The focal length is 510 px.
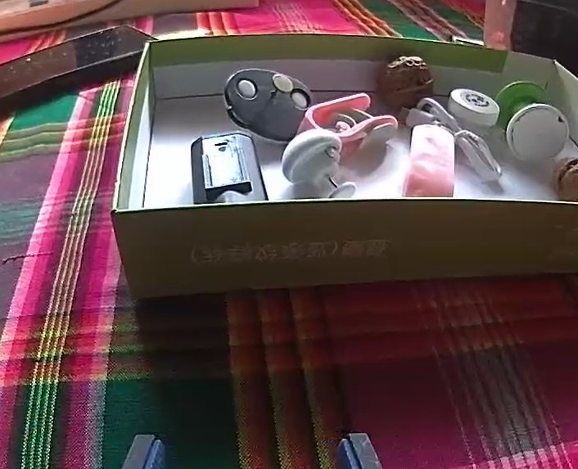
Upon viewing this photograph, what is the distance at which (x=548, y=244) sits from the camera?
6.50 inches

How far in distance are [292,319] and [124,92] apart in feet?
0.624

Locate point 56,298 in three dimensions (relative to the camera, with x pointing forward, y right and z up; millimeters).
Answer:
(158, -79, -20)

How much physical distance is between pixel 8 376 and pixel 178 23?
329 millimetres

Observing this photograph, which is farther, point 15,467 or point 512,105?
point 512,105

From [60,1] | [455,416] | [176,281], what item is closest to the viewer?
[455,416]

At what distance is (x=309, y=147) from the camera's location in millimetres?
189

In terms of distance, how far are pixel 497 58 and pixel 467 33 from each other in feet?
0.574

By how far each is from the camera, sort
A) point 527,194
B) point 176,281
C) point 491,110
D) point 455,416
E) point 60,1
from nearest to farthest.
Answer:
point 455,416 → point 176,281 → point 527,194 → point 491,110 → point 60,1

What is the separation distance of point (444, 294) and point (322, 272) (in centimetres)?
4.5

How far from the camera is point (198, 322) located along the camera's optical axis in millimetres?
153

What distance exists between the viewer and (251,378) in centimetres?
13.9

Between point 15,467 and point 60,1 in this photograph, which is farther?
point 60,1

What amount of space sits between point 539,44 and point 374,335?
27.8cm

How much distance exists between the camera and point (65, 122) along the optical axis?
250 mm

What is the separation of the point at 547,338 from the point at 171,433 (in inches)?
5.04

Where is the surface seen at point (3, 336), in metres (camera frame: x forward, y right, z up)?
(0.144, -0.094, -0.031)

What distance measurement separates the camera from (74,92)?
0.278m

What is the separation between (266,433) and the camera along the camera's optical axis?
0.127 meters

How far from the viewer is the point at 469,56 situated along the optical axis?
26.9 centimetres

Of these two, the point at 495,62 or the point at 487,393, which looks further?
the point at 495,62

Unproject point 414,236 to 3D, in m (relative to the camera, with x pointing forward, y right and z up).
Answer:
(0.154, 0.039, 0.000)

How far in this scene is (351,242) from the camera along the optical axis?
0.502ft
